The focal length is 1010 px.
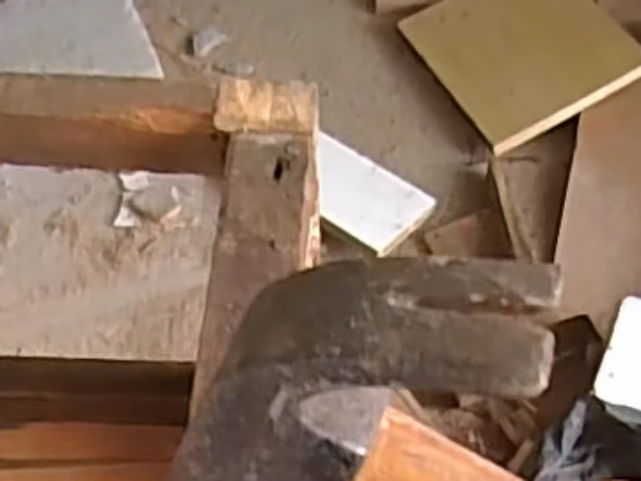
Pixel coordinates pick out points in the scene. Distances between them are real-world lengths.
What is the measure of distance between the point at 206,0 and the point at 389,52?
23.8 cm

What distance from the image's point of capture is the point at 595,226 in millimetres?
978

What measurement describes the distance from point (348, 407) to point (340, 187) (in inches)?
33.96

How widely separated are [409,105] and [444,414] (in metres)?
0.382

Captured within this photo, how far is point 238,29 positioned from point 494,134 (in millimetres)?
341

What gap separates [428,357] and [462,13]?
1.087m

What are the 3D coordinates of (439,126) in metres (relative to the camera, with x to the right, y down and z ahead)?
(0.130, -0.123, 1.091)

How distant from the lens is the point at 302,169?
31.9cm

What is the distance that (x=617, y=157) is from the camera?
103.2 centimetres

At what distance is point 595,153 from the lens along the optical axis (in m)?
1.033

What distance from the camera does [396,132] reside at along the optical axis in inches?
42.98

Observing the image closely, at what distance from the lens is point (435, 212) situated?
3.336 feet

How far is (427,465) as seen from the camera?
0.536ft

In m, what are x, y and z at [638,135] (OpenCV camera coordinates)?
(0.334, -0.110, 1.049)

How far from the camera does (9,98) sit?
1.100ft

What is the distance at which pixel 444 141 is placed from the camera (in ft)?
3.534

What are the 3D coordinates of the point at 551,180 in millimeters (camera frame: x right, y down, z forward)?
(239, -62, 1035)
